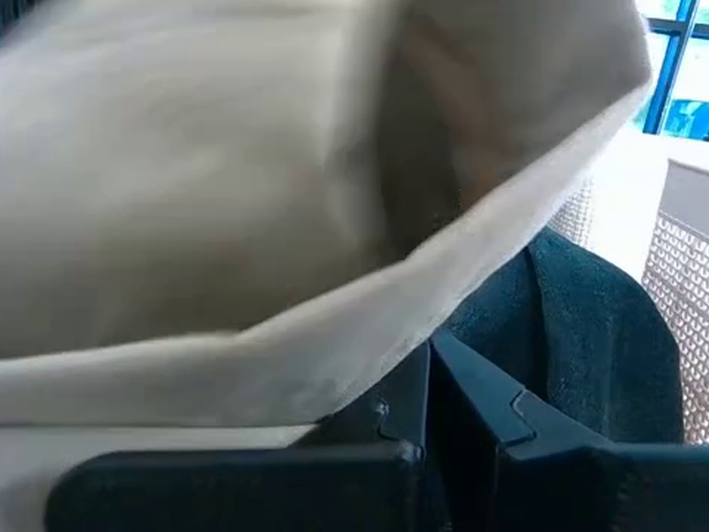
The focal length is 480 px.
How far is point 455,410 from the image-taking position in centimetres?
7.7

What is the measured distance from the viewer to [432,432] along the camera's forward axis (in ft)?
0.296

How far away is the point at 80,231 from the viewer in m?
0.077

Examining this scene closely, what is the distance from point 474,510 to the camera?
0.069m

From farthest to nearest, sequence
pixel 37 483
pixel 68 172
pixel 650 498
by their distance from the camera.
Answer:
pixel 68 172 > pixel 37 483 > pixel 650 498

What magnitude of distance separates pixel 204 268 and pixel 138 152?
25 mm

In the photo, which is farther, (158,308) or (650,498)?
(158,308)

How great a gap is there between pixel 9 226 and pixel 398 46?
7.3cm

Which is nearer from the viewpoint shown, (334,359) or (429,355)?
(334,359)

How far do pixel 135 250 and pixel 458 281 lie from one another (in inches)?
1.94

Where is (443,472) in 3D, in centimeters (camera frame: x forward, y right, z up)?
(8.7, 1.7, -3.8)

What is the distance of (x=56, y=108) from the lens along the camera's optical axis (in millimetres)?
90

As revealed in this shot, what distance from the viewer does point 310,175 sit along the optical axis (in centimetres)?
8.2

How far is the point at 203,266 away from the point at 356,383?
0.030m

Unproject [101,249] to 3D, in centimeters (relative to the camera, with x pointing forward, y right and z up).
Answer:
(7.6, -3.9, 0.3)

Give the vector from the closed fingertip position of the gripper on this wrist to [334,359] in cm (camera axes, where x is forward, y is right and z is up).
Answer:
(-4.4, -2.1, 0.7)

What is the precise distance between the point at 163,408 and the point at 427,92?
72 millimetres

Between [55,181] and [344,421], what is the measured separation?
6.1cm

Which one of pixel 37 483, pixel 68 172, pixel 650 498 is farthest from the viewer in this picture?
pixel 68 172

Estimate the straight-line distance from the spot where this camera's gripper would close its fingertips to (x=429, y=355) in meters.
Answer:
0.020

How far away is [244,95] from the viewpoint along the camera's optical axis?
87 mm

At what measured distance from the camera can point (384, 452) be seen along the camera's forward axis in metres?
0.037

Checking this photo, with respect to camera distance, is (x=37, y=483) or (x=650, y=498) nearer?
(x=650, y=498)

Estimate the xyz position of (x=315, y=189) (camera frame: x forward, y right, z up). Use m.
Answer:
(0.081, -0.006, 0.013)

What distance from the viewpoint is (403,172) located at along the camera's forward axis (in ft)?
0.311
